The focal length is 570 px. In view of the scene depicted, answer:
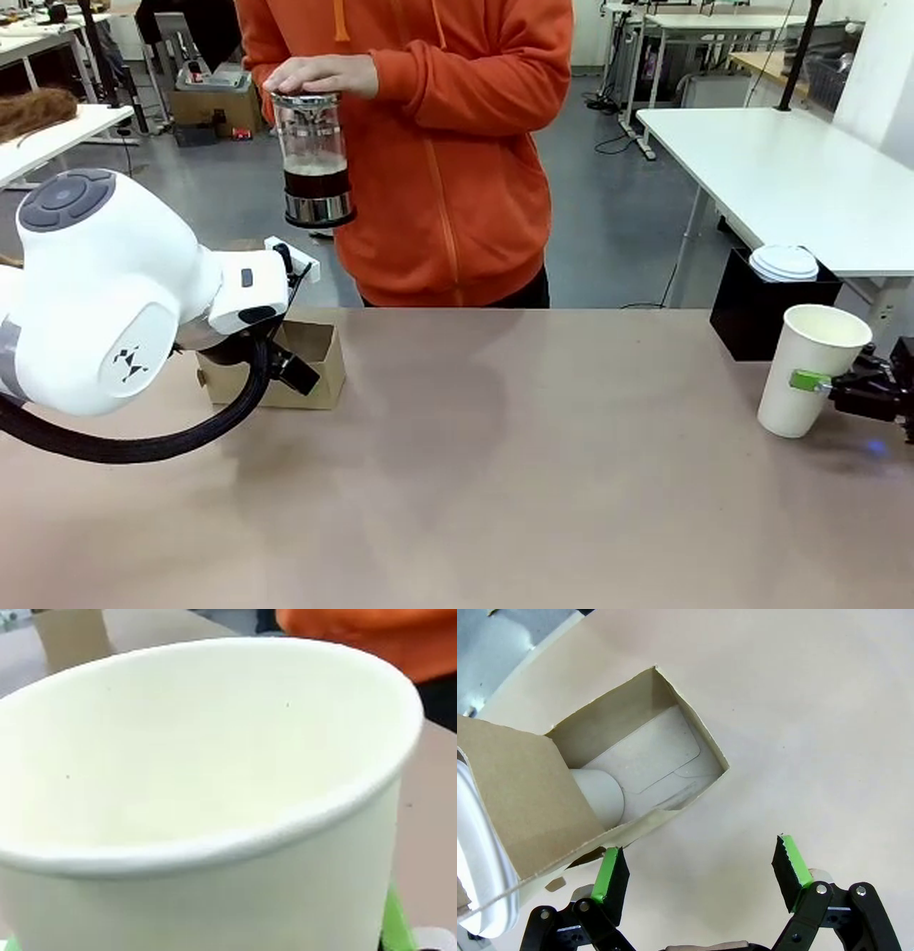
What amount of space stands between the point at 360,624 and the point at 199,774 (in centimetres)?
43.8

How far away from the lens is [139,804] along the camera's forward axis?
138 mm

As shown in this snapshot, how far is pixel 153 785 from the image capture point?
138 millimetres

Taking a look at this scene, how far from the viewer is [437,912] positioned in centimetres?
27.3

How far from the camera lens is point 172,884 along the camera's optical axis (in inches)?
2.63

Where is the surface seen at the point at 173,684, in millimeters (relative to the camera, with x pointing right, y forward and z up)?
(-13, 132, 22)

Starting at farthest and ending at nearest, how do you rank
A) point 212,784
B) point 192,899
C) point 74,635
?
1. point 74,635
2. point 212,784
3. point 192,899

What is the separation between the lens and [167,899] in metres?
0.068

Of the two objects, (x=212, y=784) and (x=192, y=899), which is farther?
(x=212, y=784)

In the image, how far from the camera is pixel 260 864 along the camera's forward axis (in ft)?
0.223

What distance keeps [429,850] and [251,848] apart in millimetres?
277

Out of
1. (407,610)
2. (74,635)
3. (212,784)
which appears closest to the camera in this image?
(212,784)

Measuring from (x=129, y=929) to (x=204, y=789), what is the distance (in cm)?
7.1

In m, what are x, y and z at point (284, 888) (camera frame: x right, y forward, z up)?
(0.007, 0.072, -0.014)

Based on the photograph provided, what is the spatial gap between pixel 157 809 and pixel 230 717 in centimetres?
2.9

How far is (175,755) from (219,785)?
13 millimetres

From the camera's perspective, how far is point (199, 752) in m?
0.138

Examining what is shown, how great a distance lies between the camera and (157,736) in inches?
5.34

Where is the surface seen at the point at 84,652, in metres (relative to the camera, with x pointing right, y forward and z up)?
(-0.180, 0.698, 0.160)

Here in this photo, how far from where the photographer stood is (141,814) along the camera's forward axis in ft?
0.454

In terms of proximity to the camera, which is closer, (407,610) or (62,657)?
(407,610)

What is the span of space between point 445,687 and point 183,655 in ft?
1.578
